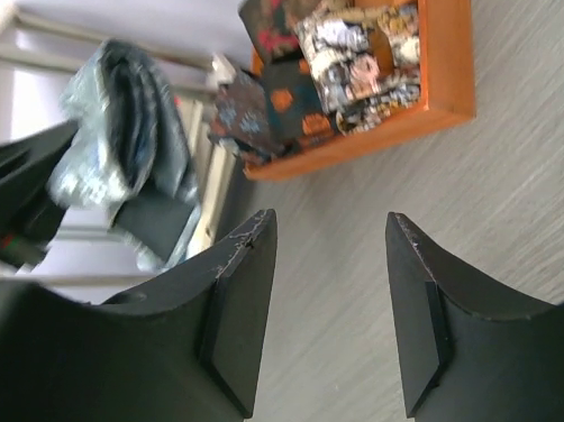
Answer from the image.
Distance of the fabric at column 354, row 47 from the gripper fingertips, in centimetres? Use a full sentence. -> Measured at the fingertips, my distance to the fabric at column 354, row 47 is 20cm.
